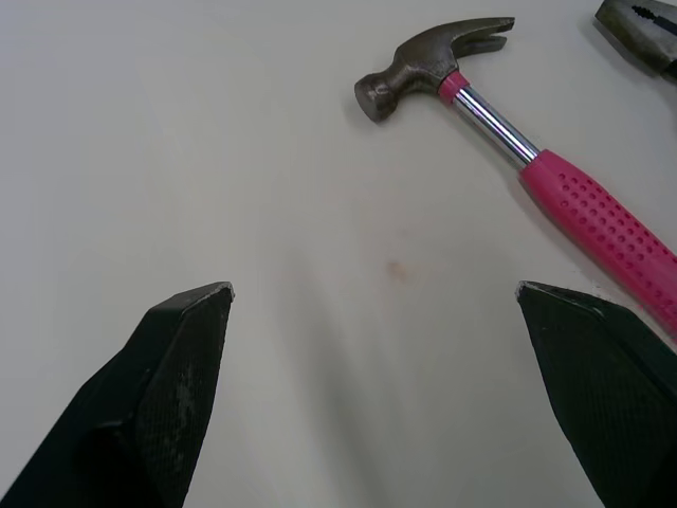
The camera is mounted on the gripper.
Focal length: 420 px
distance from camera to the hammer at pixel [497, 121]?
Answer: approximately 17.8 centimetres
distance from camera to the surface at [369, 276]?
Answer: approximately 18.0 centimetres
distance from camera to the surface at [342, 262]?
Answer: approximately 18.2 centimetres
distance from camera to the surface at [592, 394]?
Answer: approximately 7.2 centimetres
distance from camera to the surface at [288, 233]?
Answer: approximately 18.7 centimetres
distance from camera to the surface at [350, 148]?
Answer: approximately 19.3 centimetres
